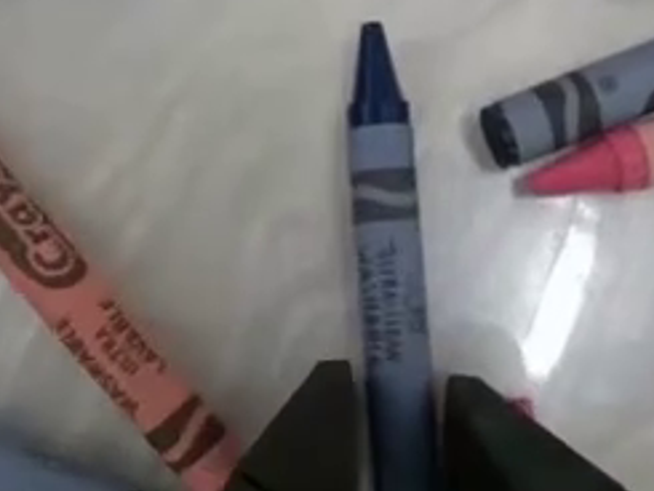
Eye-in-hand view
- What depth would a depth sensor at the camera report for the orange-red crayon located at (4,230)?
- 104 mm.
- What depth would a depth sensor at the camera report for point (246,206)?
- 114 mm.
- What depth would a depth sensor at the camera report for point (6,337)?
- 108 mm.
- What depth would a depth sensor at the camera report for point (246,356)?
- 112 mm.
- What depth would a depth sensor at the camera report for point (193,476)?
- 103 mm.
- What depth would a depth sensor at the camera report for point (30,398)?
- 108 mm.
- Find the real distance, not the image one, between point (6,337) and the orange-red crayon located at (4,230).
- 14 mm.
